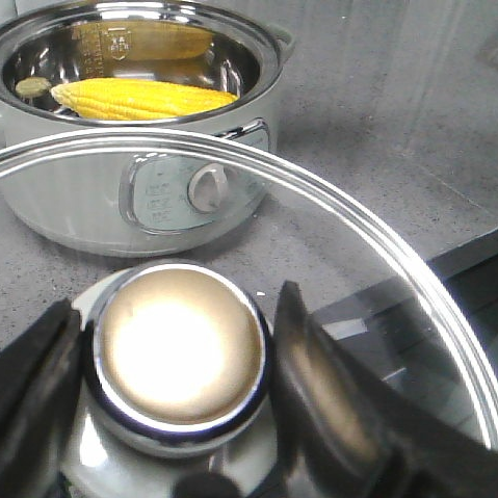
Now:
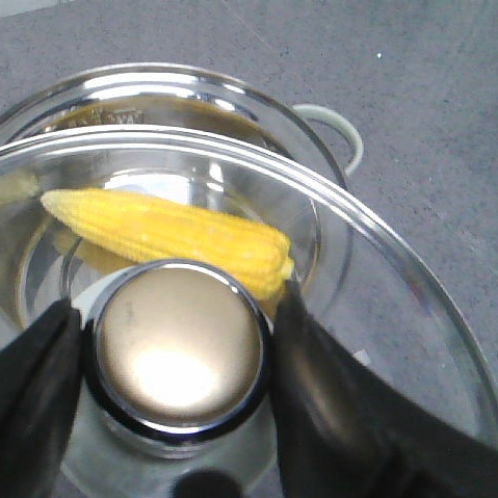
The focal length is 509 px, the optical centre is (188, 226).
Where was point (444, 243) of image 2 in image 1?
[378, 150]
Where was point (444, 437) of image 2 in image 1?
on the gripper
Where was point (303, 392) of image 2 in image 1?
on the gripper
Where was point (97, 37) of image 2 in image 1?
hidden
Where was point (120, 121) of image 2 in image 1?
[112, 35]
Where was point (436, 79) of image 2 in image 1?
[376, 60]
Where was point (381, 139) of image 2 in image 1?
[329, 93]
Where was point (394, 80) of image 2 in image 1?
[342, 61]
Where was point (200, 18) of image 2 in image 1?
hidden
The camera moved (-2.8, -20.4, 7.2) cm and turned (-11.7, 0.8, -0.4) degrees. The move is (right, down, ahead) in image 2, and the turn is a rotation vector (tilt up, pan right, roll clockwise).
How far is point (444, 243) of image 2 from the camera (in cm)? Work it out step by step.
Match in image 1: (378, 150)
Lens distortion: small
Without the rotation = (378, 150) rotated by (11.7, -0.8, 0.4) degrees = (381, 41)
Parallax in y = 41 - 243 = -202 px
Pixels from centre = 41 - 226 = -185 px
Depth = (focal length × move down - pixels from centre × move ahead) / parallax = (509 × (-20.4) - (-185) × 7.2) / (-202) = (-10383.6 - (-1332)) / (-202) = -9051.6 / (-202) = 44.8 cm
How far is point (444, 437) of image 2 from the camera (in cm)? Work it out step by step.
Match in image 1: it moves with the camera, so can't triangulate
Depth ≈ 7.1 cm
